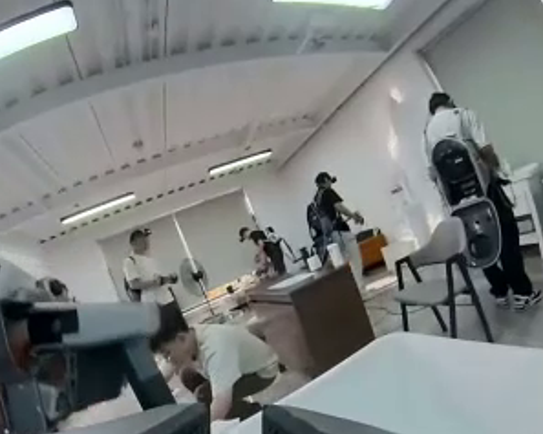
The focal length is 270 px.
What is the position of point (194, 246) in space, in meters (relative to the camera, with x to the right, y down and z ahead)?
(-1.454, 0.533, 5.081)

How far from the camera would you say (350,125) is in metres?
4.714

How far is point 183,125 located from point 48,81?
6.322ft

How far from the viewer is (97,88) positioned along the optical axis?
2.024 meters

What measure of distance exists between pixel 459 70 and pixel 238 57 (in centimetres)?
260.6

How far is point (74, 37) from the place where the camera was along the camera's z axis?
1616 millimetres

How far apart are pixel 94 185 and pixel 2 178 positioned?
1348mm

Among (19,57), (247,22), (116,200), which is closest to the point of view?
(19,57)

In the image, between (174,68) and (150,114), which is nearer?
(174,68)

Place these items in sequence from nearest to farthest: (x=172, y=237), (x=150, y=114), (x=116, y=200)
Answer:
(x=150, y=114) < (x=116, y=200) < (x=172, y=237)

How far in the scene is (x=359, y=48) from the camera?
3.224m

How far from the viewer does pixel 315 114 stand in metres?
5.102

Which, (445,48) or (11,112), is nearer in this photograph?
(11,112)

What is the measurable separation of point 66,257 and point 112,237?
3.134 ft

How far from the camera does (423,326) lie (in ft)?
6.671

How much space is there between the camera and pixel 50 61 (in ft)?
5.427

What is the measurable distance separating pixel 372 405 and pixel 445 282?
1102 millimetres

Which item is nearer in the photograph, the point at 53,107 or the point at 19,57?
the point at 19,57

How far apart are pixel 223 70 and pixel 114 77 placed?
122.4cm

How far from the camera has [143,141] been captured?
11.435ft

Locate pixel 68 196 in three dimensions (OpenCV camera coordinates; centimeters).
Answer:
(-295.6, -41.0, 347.6)

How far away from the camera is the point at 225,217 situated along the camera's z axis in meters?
5.455

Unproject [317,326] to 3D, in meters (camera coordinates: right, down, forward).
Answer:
(0.287, 0.648, 1.566)
